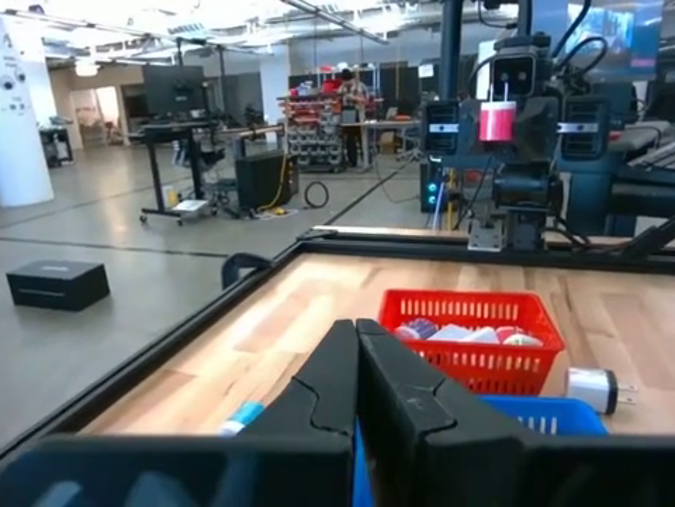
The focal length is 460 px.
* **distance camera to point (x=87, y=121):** 546.9 cm
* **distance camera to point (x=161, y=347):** 47.1 cm
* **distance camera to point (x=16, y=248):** 370.0 cm
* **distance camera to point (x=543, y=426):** 30.1 cm
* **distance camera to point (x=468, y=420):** 6.2 cm
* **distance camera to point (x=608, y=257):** 66.4 cm
